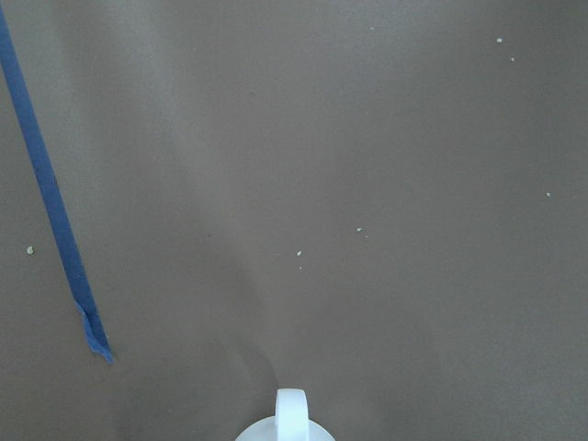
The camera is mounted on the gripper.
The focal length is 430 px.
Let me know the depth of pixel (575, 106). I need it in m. 0.248 m
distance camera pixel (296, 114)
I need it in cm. 23.9 cm
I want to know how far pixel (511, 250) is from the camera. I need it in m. 0.242 m
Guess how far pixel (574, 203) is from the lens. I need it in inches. 9.7 in
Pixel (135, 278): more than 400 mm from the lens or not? no
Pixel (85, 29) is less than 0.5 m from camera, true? yes
